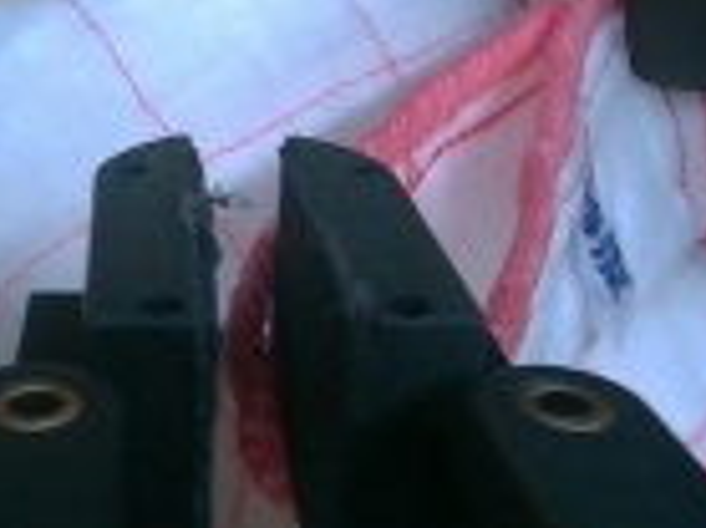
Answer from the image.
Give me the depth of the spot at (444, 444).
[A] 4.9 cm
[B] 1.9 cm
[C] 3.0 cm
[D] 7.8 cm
[D]
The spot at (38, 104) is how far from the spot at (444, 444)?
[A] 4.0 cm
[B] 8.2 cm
[B]
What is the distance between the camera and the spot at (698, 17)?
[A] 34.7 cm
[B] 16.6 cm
[B]
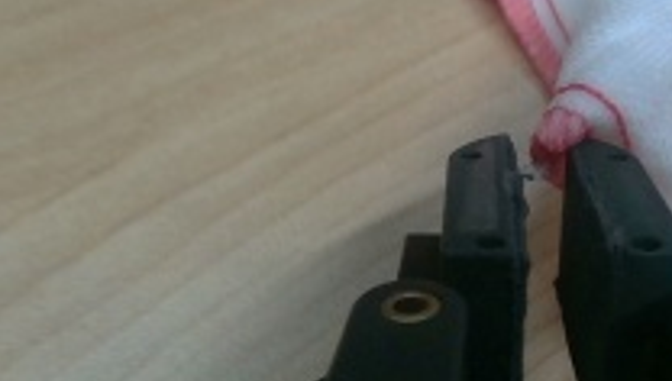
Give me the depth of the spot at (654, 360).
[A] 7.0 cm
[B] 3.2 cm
[A]
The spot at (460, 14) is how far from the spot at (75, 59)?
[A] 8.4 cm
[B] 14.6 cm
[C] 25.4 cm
[A]
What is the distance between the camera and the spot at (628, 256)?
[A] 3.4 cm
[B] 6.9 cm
[B]
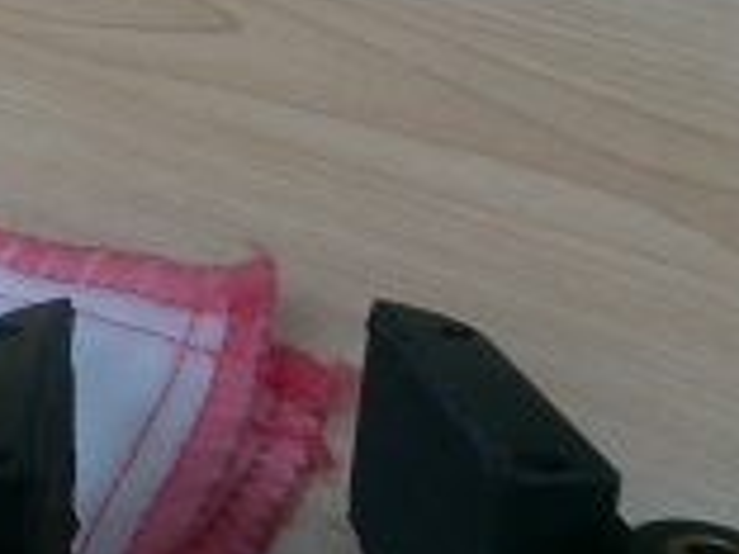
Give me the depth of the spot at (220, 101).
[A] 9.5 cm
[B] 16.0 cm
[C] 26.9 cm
[B]
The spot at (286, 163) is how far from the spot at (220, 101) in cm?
1.6 cm
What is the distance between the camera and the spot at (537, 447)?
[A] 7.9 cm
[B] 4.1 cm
[A]
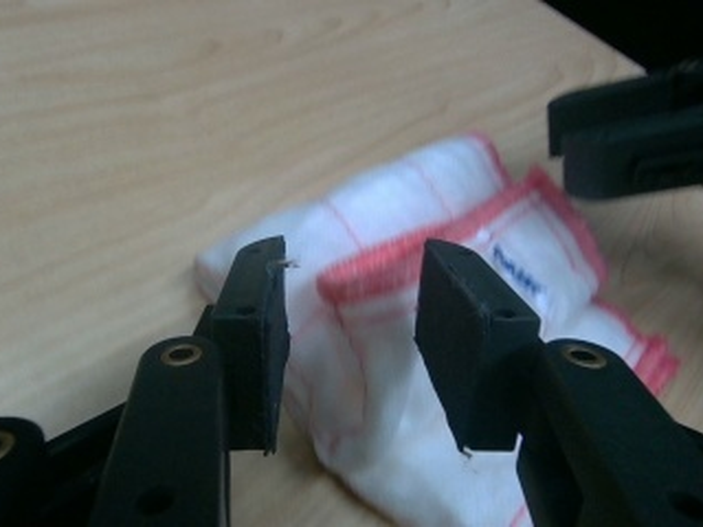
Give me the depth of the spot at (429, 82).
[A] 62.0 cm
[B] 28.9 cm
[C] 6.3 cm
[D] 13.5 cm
[B]
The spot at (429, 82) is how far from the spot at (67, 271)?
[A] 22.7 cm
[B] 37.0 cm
[A]
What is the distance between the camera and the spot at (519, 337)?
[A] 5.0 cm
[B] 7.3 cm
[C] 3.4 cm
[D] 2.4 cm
[B]
